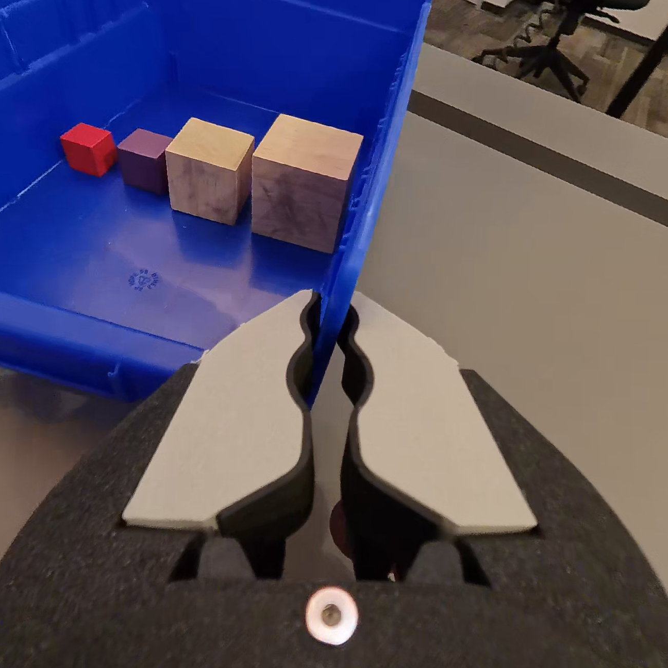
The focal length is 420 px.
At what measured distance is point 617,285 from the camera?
28.5 centimetres

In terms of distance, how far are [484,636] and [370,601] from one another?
1.3 centimetres

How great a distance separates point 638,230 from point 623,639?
1.210ft

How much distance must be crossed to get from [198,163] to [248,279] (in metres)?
0.065

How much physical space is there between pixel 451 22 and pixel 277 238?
351.7 cm

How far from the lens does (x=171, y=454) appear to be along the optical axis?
0.239ft

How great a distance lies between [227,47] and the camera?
0.299m

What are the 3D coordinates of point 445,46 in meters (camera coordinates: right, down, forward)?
(0.701, -1.822, 2.609)

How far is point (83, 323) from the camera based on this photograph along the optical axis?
129 millimetres

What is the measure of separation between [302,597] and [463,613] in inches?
0.76

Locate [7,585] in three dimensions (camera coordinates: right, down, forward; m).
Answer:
(-0.043, 0.033, 0.055)

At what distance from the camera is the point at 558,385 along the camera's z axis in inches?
8.88

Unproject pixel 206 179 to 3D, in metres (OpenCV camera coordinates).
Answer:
(-0.068, -0.083, 0.219)

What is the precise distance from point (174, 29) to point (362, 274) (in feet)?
0.760

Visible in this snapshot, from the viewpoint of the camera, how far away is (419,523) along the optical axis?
0.065 m

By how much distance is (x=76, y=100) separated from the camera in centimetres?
25.0

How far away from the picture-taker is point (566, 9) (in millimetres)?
2038

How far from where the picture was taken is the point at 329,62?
11.56 inches
